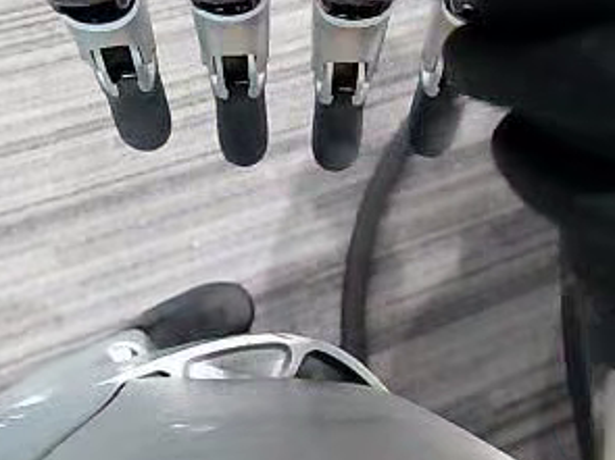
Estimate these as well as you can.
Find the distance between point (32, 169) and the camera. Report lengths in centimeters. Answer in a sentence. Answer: Point (32, 169) sits 54.5 centimeters from the camera.
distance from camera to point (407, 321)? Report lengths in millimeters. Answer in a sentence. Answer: Relative to the camera, point (407, 321) sits at a depth of 587 millimeters.
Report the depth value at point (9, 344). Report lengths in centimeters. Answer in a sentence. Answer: From the viewpoint of this photo, point (9, 344) is 51.9 centimeters away.
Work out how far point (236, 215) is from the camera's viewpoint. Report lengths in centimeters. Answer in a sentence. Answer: The depth of point (236, 215) is 57.2 centimeters.
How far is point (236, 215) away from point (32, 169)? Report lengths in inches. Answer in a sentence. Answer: The distance separating point (236, 215) and point (32, 169) is roughly 6.9 inches.
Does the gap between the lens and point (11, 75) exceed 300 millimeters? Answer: Yes.
